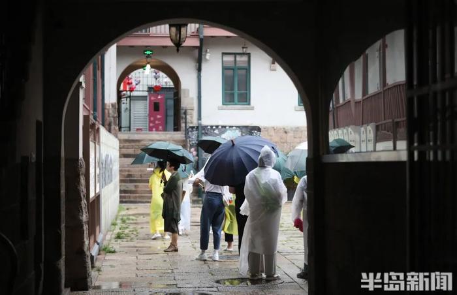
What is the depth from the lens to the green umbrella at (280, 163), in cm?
1181.2
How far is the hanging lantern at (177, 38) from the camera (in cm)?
968.8
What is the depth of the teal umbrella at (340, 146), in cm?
707.4
